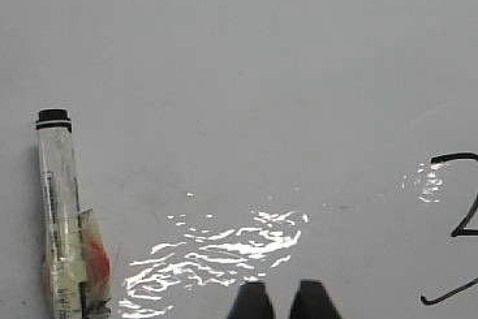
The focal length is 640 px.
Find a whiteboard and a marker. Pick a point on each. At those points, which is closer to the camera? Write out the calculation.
Whiteboard: pixel (263, 90), depth ≈ 35.0 cm
Marker: pixel (67, 275), depth ≈ 27.9 cm
Depths: 27.9 < 35.0
Answer: marker
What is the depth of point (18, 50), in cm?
31.0
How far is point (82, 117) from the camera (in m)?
0.32
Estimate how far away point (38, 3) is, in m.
0.32
